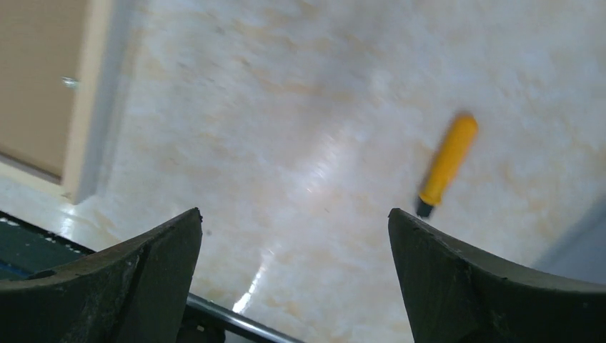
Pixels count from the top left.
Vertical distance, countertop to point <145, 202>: 0.0 cm
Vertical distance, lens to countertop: 24.6 cm
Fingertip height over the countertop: 11.9 cm
